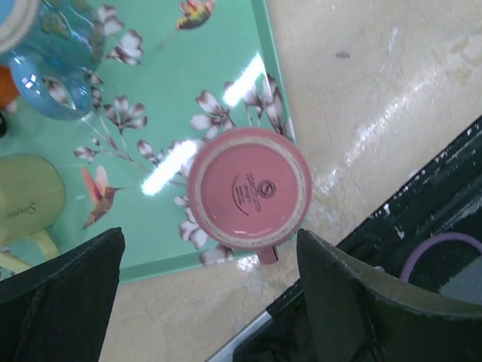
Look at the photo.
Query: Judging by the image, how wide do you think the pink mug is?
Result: Approx. 3 inches.
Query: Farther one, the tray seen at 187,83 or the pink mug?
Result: The tray.
